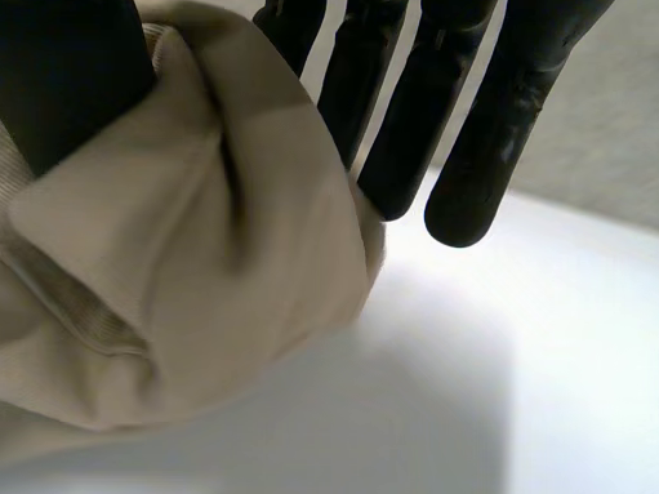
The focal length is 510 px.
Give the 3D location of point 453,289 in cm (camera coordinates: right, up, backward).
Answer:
(6.2, -2.1, -25.9)

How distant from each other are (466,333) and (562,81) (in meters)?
0.394

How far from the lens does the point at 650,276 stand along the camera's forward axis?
36.2 cm

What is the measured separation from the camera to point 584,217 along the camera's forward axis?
50.1cm

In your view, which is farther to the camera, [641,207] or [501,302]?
[641,207]

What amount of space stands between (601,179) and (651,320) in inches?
11.19

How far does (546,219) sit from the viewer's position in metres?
0.451

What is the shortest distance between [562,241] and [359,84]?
1.041 ft

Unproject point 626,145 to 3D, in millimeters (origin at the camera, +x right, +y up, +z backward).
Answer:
(293, 101, -512)

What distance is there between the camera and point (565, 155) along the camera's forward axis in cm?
53.4

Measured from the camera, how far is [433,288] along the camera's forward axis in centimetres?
25.5

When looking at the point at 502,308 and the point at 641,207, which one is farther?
the point at 641,207

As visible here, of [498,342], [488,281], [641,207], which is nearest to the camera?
[498,342]

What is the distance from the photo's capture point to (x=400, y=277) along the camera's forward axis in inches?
10.16

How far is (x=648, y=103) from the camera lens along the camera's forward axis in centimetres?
49.5

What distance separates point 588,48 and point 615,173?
12.7 centimetres

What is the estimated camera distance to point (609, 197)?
530mm

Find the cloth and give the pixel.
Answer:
[165,274]
